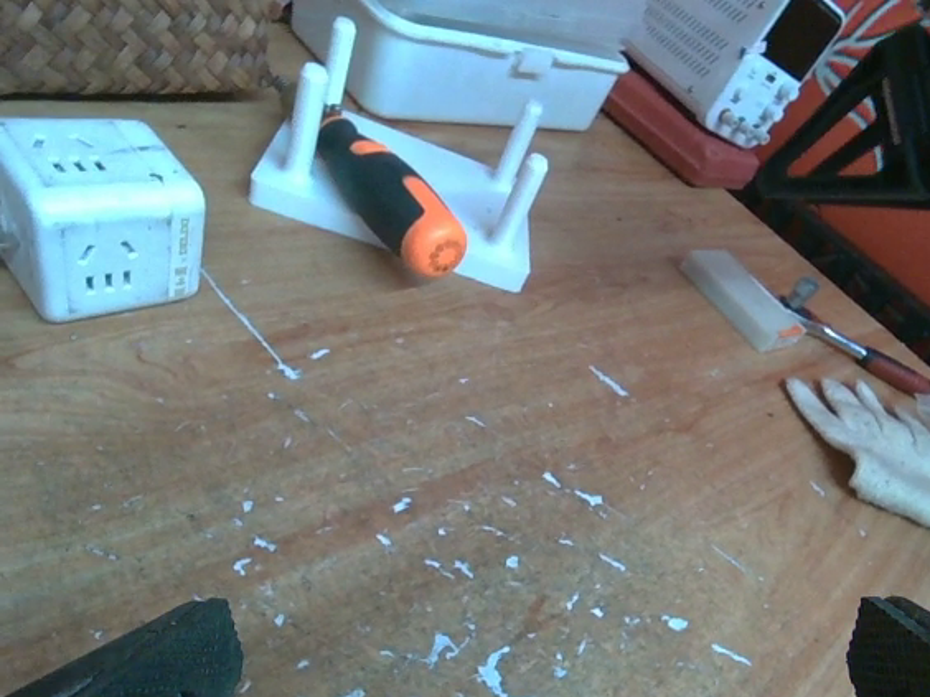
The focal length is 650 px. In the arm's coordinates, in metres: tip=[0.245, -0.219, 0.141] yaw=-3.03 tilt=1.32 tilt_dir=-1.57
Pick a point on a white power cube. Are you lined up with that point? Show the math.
White power cube: at (99, 213)
Going straight down, the gripper lands: below the image
Offset right in the image ≈ -0.140 m
Offset up in the image ≈ 0.160 m
Image right, in the arm's axes = (cos(yaw), sin(yaw)) = (cos(-3.03), sin(-3.03)) = (-0.994, -0.111)
Image up, in the arm's axes = (-sin(yaw), cos(yaw)) = (0.111, -0.994)
Move = offset right × image right + offset up × image up = -0.140 × (-0.994, -0.111) + 0.160 × (0.111, -0.994) = (0.157, -0.144) m
New position = tip + move = (0.245, -0.219) + (0.157, -0.144) = (0.402, -0.363) m
Length of the move = √(0.157² + (-0.144)²) = 0.213 m
Lined up (within 0.02 m)? 0.213 ≥ 0.02, so no
